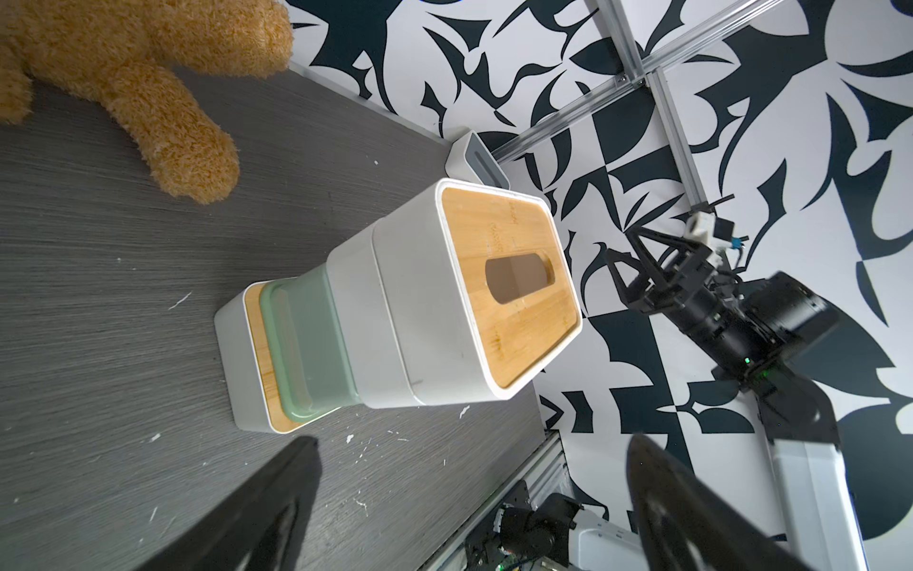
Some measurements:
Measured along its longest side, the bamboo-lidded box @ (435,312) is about 34.9 cm.
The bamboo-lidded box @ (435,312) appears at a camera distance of 18.0 cm.
